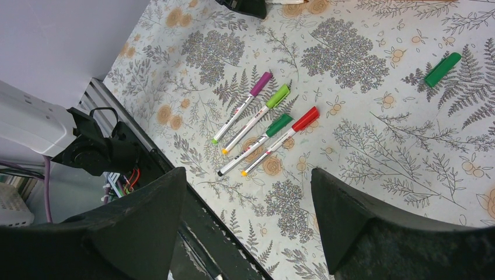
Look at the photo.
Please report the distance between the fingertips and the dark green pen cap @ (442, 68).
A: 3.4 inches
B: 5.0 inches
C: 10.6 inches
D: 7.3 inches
C: 10.6 inches
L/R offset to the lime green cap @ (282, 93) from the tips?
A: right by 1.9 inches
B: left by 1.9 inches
A: right by 1.9 inches
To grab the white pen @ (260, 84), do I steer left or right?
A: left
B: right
B: right
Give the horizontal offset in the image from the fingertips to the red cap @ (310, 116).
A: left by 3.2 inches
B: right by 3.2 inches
B: right by 3.2 inches
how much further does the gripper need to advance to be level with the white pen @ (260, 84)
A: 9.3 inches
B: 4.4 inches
A: 9.3 inches
